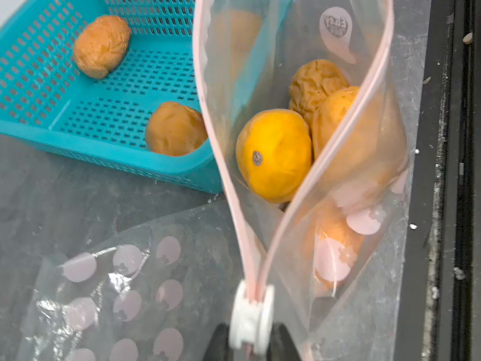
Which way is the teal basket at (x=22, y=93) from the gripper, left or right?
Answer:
left
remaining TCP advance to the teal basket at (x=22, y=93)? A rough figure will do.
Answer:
34 centimeters
